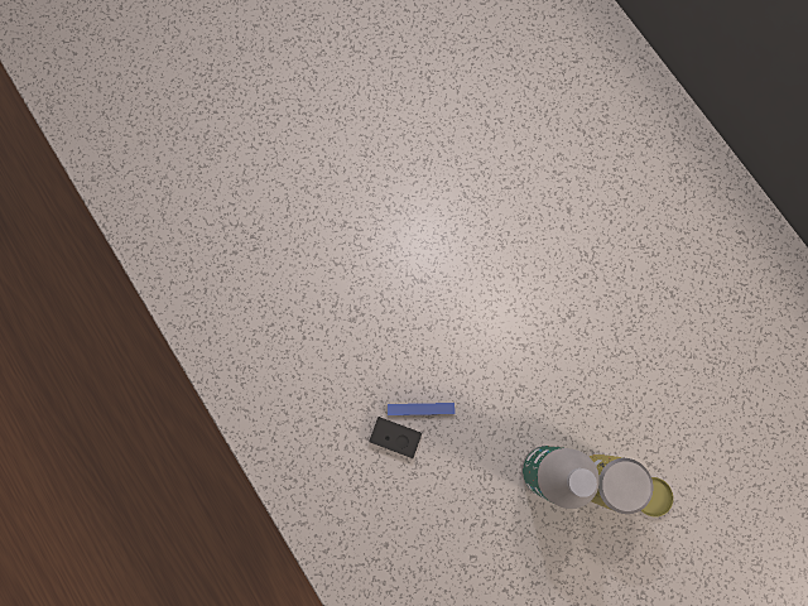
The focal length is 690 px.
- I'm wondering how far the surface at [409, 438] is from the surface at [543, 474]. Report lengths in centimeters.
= 21
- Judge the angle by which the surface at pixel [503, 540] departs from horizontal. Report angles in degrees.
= 0
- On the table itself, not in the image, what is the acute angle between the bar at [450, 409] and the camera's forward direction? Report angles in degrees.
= 90
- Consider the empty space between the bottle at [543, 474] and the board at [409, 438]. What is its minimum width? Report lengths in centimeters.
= 14
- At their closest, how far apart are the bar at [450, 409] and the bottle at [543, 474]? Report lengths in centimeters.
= 11
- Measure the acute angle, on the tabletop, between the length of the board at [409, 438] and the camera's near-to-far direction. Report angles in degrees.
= 69
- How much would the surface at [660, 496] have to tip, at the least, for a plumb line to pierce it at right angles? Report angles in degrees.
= 1
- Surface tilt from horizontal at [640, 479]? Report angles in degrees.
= 2
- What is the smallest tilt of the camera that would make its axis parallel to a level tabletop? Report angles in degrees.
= 80
